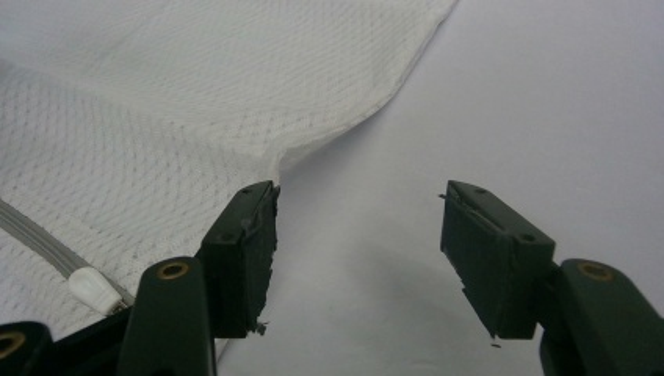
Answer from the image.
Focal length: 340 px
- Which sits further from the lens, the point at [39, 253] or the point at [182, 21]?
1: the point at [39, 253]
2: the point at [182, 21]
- 2
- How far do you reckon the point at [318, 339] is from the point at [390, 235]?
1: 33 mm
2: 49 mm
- 2
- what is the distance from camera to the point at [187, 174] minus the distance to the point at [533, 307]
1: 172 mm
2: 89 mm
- 2
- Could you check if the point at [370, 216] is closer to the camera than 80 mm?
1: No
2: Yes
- 1
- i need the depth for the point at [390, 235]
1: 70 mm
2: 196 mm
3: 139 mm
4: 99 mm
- 3
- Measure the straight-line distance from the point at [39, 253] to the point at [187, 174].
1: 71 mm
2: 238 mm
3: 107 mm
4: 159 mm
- 1
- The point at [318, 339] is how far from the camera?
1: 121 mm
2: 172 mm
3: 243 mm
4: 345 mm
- 1
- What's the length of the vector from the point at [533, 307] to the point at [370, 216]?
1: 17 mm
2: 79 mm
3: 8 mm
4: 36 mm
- 2
